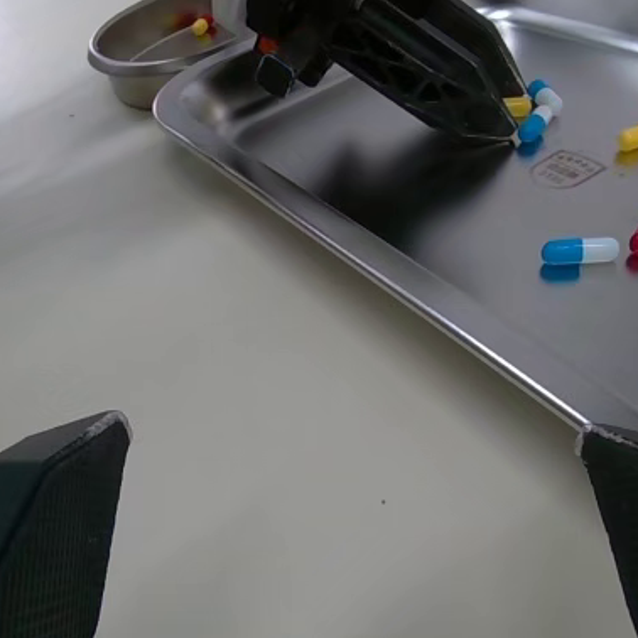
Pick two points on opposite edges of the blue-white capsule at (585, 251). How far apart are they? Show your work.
Real size ≈ 2.2 cm
Endpoints: (542, 251), (618, 251)
Size in the image = 618 - 542 = 76 px
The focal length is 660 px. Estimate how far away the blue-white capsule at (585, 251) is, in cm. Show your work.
Distance = focal length × real size / size in the image = 660 × 2.2 / 76 = 19.1 cm
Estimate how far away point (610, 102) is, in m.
0.256
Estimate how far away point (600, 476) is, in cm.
9.7
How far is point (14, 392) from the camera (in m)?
0.209
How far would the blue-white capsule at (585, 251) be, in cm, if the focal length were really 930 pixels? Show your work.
Distance = focal length × real size / size in the image = 930 × 2.2 / 76 = 26.9 cm
